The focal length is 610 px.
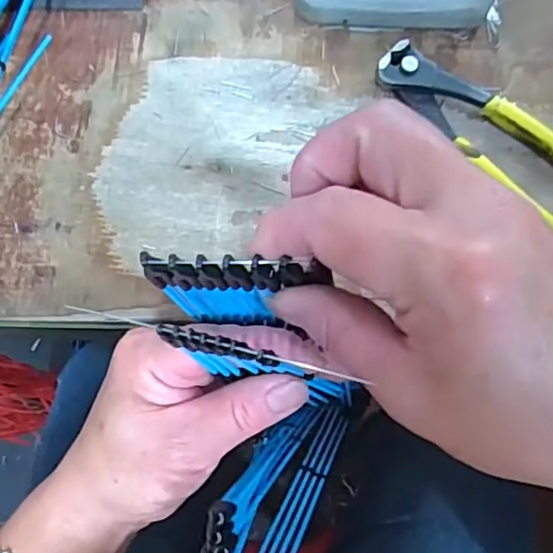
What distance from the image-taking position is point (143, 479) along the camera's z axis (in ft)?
0.73

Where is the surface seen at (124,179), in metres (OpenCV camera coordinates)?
(-0.084, -0.053, 0.336)

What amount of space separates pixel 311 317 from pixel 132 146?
0.657 feet

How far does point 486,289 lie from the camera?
0.460 ft

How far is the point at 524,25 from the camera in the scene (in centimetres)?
38.2

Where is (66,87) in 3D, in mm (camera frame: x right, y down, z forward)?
(-121, -108, 351)

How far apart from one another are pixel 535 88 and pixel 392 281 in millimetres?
273

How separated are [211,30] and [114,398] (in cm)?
23.9

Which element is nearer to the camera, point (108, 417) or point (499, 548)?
point (108, 417)

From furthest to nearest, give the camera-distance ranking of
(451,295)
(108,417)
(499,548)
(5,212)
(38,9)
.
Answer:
(499,548), (38,9), (5,212), (108,417), (451,295)

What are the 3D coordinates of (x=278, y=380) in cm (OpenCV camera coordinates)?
(0.0, 3.9, 22.3)

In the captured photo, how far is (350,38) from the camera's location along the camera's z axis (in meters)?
0.37

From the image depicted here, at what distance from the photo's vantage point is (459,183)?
156 mm

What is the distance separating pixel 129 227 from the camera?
0.33m

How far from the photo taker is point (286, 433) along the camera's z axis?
333 mm

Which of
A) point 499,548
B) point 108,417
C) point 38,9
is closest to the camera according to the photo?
point 108,417

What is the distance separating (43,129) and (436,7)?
23.5 cm

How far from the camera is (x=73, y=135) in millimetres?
342

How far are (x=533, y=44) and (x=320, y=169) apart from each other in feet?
0.89

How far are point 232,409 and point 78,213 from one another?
162 mm

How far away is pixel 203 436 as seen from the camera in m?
0.22

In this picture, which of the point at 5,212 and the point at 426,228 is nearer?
the point at 426,228

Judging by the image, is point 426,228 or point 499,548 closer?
point 426,228
